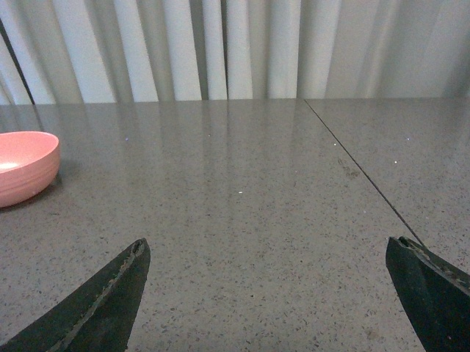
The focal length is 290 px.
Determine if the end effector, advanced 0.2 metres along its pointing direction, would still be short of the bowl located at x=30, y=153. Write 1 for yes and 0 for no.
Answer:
1
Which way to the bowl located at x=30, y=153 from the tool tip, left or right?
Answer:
left
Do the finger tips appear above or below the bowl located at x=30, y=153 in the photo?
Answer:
below
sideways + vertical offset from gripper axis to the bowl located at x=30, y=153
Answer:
0.291 metres to the left and 0.099 metres down
